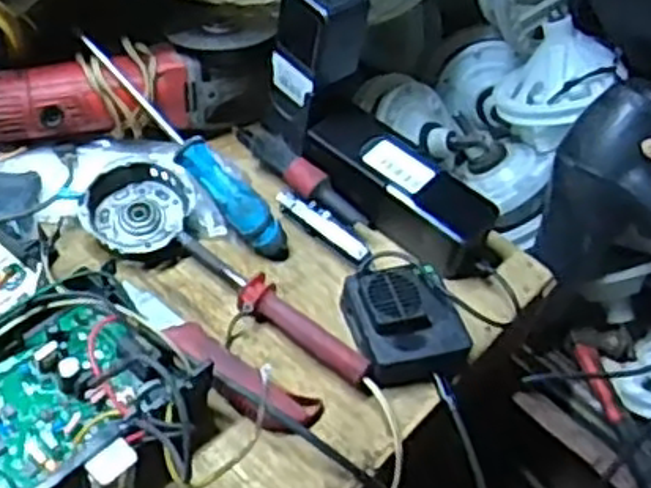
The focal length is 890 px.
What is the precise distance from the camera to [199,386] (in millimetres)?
602

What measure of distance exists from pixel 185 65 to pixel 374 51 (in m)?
0.324

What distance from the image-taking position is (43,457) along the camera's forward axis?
0.561 meters

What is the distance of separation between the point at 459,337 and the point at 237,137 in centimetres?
26.3

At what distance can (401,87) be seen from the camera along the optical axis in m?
0.897

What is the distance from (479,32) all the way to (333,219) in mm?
360

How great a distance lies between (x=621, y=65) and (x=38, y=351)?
1.864 feet

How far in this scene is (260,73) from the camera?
2.435 ft

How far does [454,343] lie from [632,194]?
208 millimetres

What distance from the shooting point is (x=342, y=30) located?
0.696m

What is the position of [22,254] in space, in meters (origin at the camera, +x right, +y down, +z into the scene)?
(-0.230, 0.008, 0.663)

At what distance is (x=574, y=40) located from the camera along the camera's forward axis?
845 millimetres

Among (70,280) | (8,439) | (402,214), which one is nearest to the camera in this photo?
(8,439)

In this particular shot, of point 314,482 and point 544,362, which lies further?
point 544,362

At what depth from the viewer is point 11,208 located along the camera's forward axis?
2.237ft

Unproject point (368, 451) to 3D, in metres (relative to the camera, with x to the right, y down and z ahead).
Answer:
(0.027, 0.138, 0.622)

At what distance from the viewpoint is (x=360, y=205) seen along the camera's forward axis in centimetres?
72.7

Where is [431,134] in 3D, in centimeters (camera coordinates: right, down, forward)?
(10.1, -10.9, 88.0)

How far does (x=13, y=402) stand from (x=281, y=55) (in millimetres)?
337

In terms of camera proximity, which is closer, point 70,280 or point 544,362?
point 70,280

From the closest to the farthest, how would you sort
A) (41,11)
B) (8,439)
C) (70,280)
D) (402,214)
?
(8,439), (70,280), (402,214), (41,11)

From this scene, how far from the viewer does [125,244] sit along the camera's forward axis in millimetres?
686

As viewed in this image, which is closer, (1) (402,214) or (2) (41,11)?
(1) (402,214)
